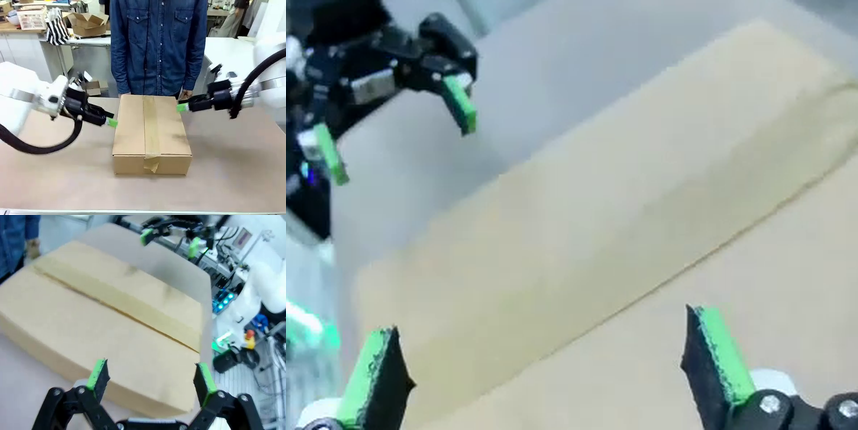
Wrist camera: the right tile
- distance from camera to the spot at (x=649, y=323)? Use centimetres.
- About 25.2 cm from the camera.
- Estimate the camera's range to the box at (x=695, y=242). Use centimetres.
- Looks like 26.9 cm.
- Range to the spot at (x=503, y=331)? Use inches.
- 11.2 in.
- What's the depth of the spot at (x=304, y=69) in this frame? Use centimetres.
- Approximately 33.8 cm.
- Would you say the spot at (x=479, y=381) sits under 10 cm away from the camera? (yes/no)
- No
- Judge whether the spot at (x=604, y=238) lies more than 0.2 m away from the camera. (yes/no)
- Yes
